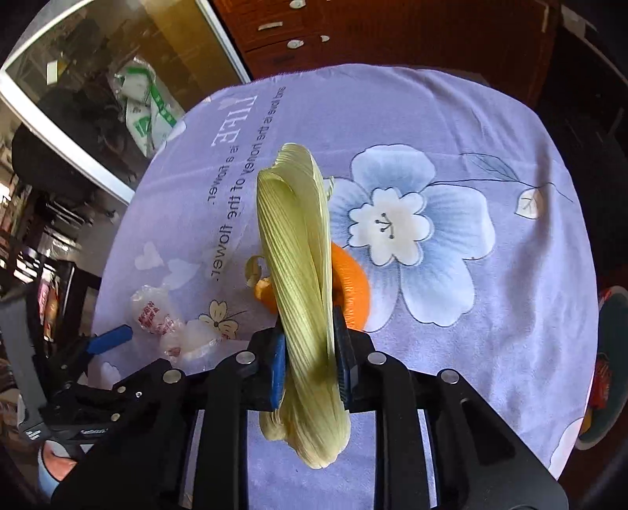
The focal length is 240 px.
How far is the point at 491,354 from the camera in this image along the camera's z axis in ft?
0.397

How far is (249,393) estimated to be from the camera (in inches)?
2.56

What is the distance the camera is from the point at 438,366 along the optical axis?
131 millimetres

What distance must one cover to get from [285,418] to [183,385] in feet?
0.168

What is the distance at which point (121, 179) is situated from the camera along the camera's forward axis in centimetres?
122.5

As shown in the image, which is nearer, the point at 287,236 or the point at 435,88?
the point at 287,236

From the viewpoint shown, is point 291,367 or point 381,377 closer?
point 381,377

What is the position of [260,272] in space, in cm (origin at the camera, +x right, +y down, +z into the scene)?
(-3.9, 1.5, 18.5)

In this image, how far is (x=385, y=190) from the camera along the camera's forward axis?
186 mm

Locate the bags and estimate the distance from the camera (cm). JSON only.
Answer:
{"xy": [156, 313], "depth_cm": 16.7}

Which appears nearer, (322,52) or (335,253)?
(335,253)

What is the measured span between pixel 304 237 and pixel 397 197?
0.111 m

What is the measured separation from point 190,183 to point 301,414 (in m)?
0.269

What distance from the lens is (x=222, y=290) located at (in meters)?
0.193

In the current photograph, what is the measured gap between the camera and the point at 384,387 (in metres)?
0.061

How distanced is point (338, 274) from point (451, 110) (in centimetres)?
23.3

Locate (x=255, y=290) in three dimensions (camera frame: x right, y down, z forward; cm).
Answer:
(-4.0, 2.8, 17.3)

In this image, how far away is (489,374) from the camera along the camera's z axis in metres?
0.116
